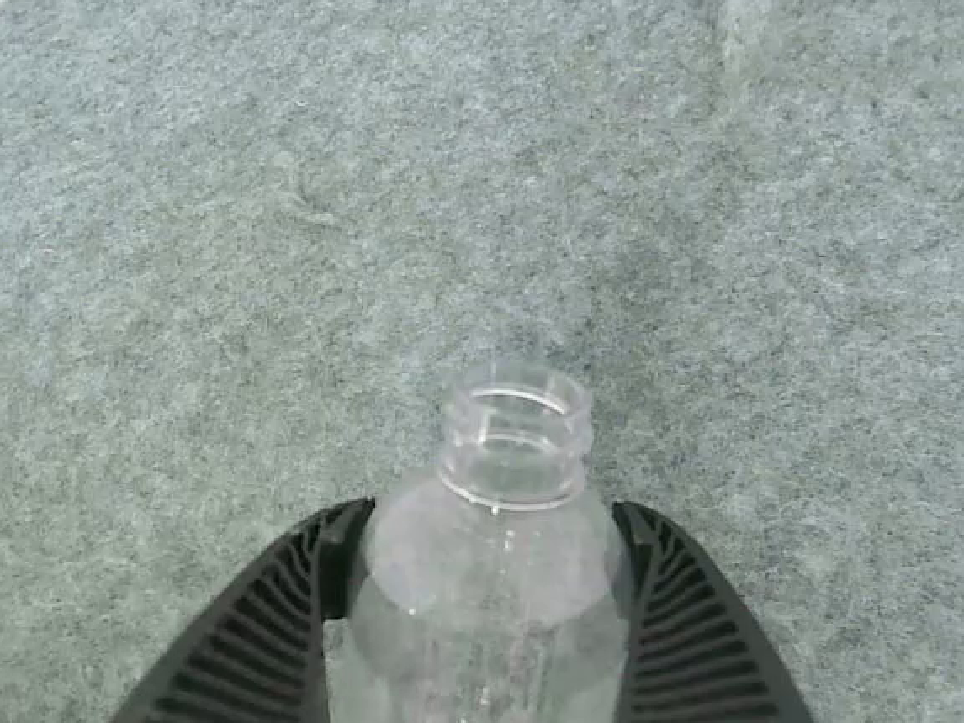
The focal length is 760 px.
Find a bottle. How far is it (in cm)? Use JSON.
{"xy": [480, 664], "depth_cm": 11.6}
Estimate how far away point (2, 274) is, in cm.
28.6
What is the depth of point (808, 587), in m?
0.194
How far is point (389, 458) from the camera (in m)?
0.232
